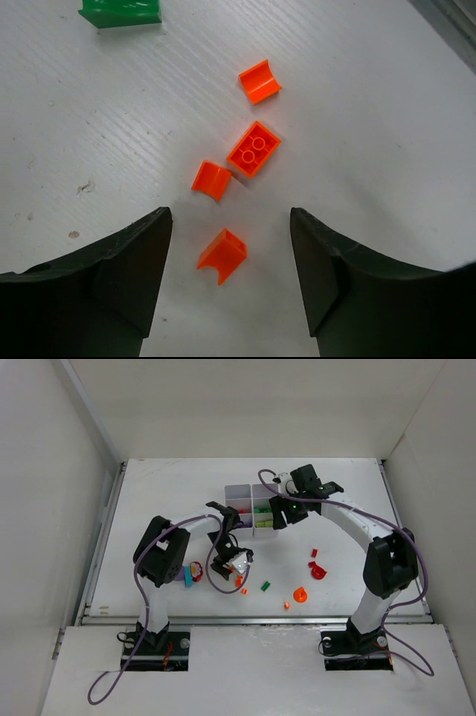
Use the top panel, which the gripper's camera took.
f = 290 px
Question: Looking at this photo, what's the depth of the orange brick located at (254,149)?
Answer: 14.4 centimetres, roughly.

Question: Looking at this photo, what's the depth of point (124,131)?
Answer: 14.9 centimetres, roughly.

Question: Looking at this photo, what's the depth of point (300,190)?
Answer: 15.9 centimetres, roughly.

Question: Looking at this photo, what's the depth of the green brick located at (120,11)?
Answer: 13.1 centimetres, roughly.

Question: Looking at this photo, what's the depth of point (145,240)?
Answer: 11.4 centimetres, roughly.

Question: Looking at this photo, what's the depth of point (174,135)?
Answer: 15.1 centimetres, roughly.

